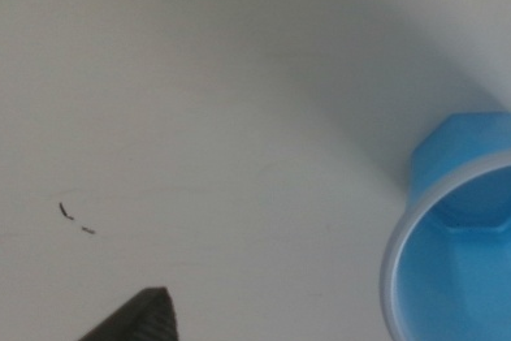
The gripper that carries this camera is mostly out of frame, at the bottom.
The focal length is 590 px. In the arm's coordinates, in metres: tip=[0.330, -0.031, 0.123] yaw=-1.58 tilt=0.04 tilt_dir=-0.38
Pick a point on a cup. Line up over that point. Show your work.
Cup: at (485, 266)
Spot straight below the gripper: (348, 173)
Offset right in the image: about 0.044 m
Offset up in the image: about -0.026 m
Image right, in the arm's axes = (cos(yaw), sin(yaw)) = (cos(-1.58), sin(-1.58)) = (-0.009, -1.000)
Image up, in the arm's axes = (-sin(yaw), cos(yaw)) = (1.000, -0.009)
Move = offset right * image right + offset up * image up = 0.044 * (-0.009, -1.000) + (-0.026) * (1.000, -0.009) = (-0.026, -0.044) m
Target = tip + move = (0.330, -0.031) + (-0.026, -0.044) = (0.304, -0.075) m
Distance to move = sqrt((-0.026)^2 + (-0.044)^2) = 0.051 m
Lined up to begin with (within 0.02 m)? 0.051 >= 0.02, so no
